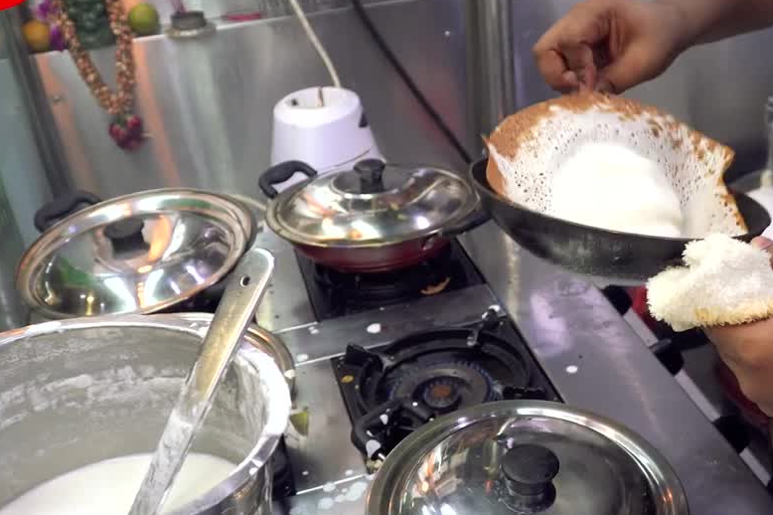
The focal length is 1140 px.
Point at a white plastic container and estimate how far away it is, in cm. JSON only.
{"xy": [322, 128], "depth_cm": 127.9}
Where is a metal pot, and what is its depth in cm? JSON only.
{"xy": [133, 253], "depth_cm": 102.8}
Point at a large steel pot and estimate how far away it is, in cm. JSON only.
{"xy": [371, 213], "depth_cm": 110.9}
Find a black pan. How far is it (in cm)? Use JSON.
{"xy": [593, 240], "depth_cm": 85.4}
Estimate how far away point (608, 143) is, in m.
0.990
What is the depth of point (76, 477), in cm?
78.9
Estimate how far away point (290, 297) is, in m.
1.141
